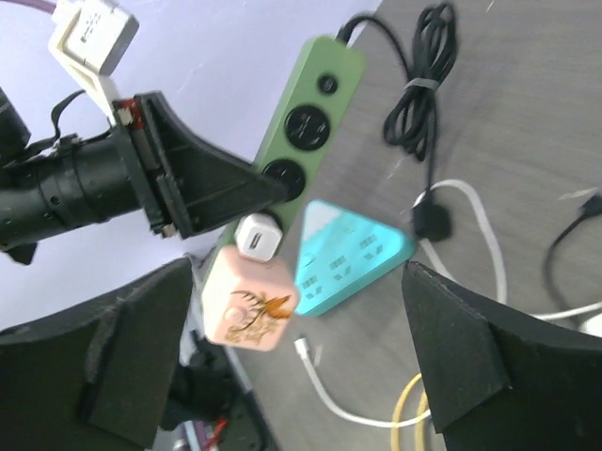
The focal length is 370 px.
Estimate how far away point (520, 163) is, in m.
0.340
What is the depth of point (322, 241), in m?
0.421
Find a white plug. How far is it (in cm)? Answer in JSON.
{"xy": [259, 235], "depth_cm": 27.2}
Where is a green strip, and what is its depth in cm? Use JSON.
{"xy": [310, 103], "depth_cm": 27.6}
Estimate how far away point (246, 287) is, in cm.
25.4
